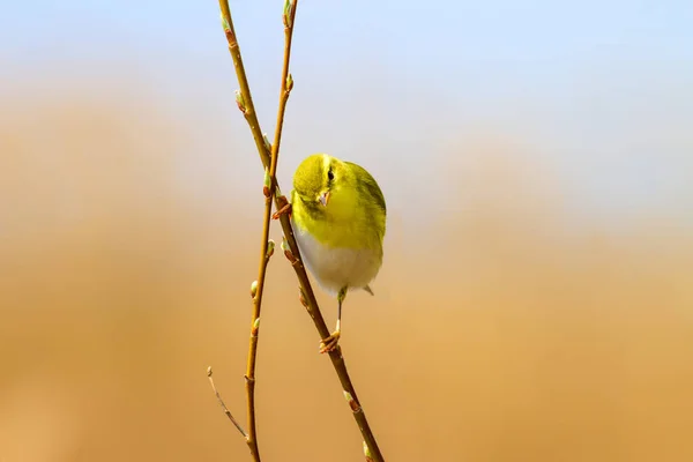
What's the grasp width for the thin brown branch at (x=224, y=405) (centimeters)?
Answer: 0.2 centimeters
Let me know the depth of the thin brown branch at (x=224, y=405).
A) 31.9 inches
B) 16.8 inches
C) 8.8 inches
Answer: B
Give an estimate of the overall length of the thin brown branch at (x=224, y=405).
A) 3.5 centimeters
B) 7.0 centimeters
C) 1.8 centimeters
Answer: A
